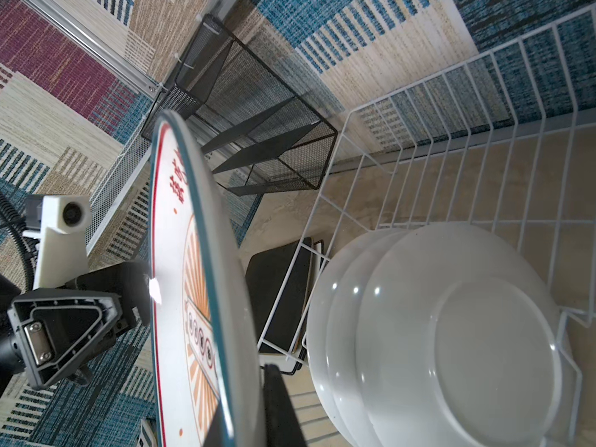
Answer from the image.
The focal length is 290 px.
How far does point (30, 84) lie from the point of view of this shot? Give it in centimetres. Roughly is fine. 56cm
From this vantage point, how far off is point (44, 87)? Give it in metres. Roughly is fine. 0.58m
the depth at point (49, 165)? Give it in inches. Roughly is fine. 23in
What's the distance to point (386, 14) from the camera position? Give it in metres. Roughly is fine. 0.39m
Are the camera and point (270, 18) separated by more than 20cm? yes
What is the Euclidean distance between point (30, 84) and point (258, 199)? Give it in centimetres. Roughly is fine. 65cm
